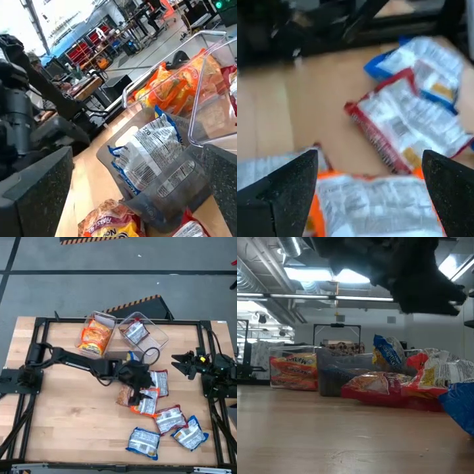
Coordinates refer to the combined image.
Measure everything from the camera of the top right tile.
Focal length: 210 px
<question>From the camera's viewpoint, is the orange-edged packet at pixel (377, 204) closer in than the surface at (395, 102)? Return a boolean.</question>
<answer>true</answer>
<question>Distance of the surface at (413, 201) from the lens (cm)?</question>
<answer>The surface at (413, 201) sits about 18.7 cm away.</answer>
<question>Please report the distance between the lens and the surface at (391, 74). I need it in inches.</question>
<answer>Roughly 12.2 in from the viewpoint.</answer>
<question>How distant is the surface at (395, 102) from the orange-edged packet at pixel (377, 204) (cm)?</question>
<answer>My estimate is 14.2 cm.</answer>
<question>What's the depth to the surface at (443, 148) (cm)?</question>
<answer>Approximately 24.1 cm.</answer>
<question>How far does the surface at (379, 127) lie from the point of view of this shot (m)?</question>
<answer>I'd estimate 0.257 m.</answer>
